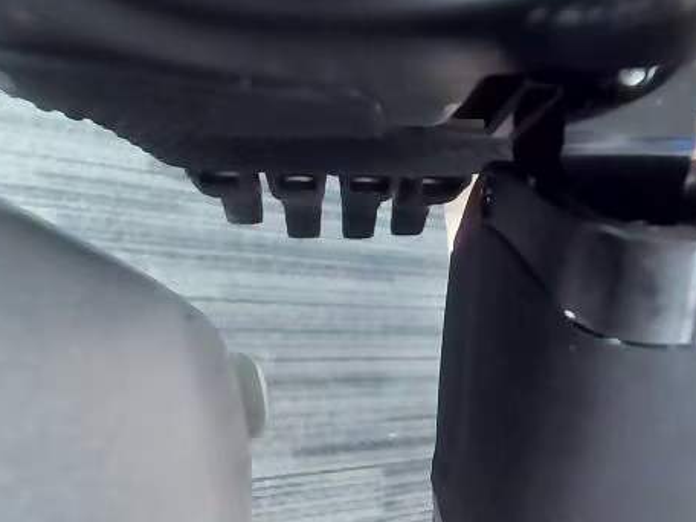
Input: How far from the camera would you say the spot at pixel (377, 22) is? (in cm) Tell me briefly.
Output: Along the camera's viewing axis, the spot at pixel (377, 22) is 4.5 centimetres out.
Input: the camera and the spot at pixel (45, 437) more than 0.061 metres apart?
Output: yep
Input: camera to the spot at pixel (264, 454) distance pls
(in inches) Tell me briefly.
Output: The spot at pixel (264, 454) sits 18.3 inches from the camera.
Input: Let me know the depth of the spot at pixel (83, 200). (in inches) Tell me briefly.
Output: The z-distance from the camera to the spot at pixel (83, 200) is 18.9 inches.
